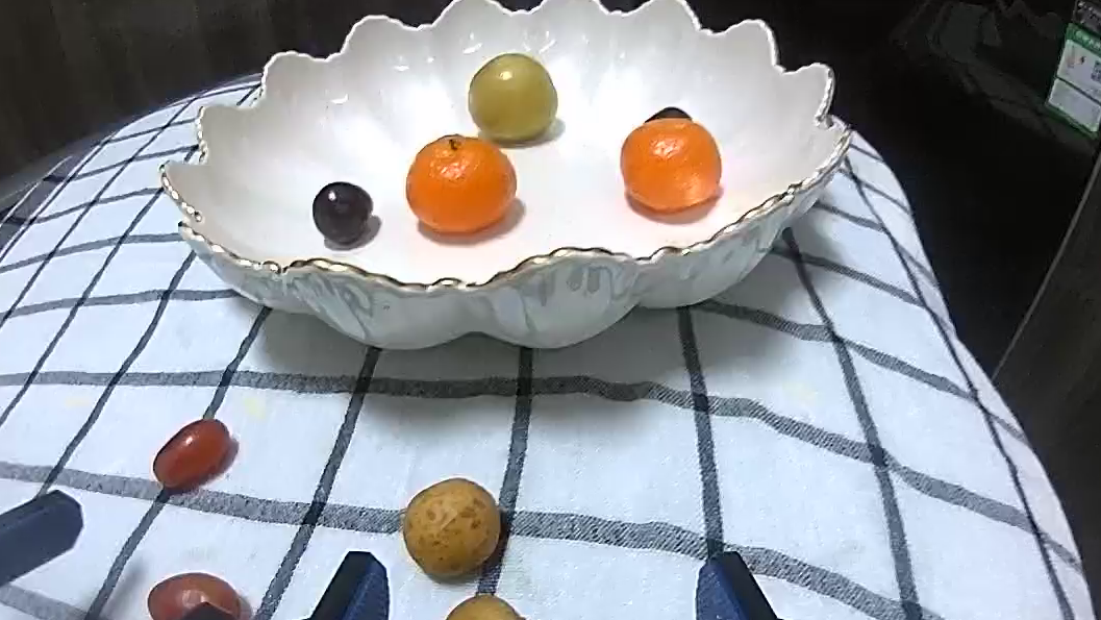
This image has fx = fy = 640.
Which would more easily pass through a narrow gap, the tan round fruit at (454, 526) or the green-yellow fruit at (511, 93)?
A: the green-yellow fruit
B: the tan round fruit
B
Is the green-yellow fruit at (511, 93) more likely than the tan round fruit at (454, 526) to fit entirely within the robot hand?
A: no
B: yes
A
Which statement about distance from the camera is false: the tan round fruit at (454, 526) is nearer or the green-yellow fruit at (511, 93) is nearer?
A: the tan round fruit is nearer
B: the green-yellow fruit is nearer
B
